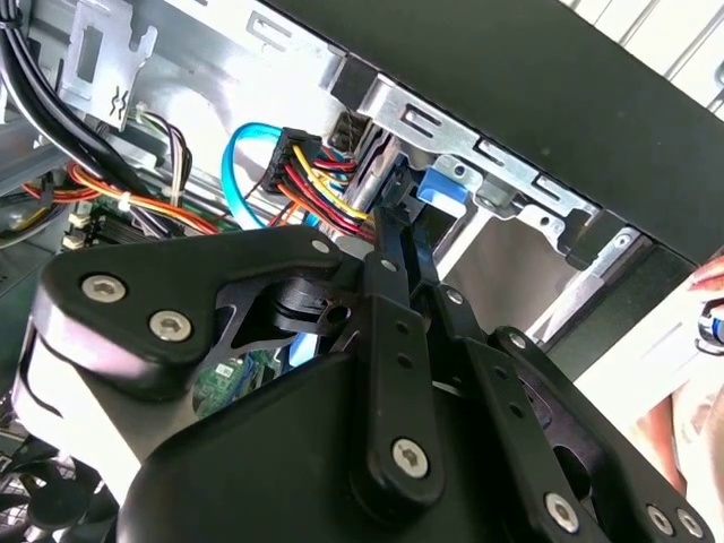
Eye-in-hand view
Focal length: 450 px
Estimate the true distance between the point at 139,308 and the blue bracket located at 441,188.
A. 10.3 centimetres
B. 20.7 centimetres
A. 10.3 centimetres
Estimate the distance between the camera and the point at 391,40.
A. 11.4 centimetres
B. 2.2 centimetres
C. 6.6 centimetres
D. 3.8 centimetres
A. 11.4 centimetres
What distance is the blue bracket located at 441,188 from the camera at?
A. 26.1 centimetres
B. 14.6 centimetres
B. 14.6 centimetres
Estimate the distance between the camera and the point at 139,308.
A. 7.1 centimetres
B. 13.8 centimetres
A. 7.1 centimetres
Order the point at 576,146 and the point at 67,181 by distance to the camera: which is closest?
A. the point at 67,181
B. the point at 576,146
B. the point at 576,146
